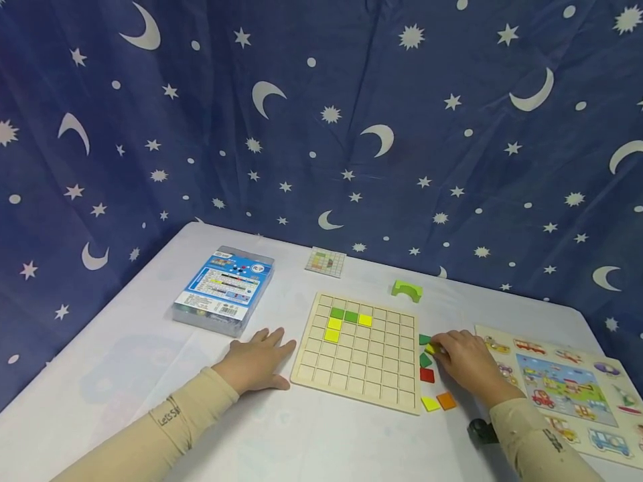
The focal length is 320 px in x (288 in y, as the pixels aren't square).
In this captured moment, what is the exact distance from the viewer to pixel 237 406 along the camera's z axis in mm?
489

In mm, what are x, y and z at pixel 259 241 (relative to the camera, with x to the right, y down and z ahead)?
(-156, 3, 799)

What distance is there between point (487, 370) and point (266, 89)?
61.7 cm

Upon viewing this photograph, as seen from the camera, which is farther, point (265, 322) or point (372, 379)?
point (265, 322)

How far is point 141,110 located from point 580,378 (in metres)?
1.008

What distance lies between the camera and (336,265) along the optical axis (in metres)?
0.784

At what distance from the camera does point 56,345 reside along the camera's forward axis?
498mm

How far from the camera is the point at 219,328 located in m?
0.575

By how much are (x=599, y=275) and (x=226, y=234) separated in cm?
87.1

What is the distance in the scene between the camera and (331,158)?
2.019 ft

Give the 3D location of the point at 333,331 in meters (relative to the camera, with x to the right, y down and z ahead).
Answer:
(0.022, 0.195, 0.617)

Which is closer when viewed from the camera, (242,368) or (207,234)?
(242,368)

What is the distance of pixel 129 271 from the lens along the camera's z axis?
65.6 cm

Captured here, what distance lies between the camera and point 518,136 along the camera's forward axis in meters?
0.556

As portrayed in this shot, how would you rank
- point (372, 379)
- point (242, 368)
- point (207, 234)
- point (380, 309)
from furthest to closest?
point (207, 234) → point (380, 309) → point (372, 379) → point (242, 368)

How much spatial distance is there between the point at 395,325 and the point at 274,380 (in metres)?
0.274

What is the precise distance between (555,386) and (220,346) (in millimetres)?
626

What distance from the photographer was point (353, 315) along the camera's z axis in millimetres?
656

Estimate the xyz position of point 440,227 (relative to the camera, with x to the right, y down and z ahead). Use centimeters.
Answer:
(26.4, -3.3, 71.5)

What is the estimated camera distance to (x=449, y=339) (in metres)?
0.573

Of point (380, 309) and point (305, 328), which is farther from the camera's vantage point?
point (380, 309)

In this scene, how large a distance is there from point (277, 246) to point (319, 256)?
10.6cm

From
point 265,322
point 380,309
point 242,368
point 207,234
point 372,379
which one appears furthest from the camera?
point 207,234
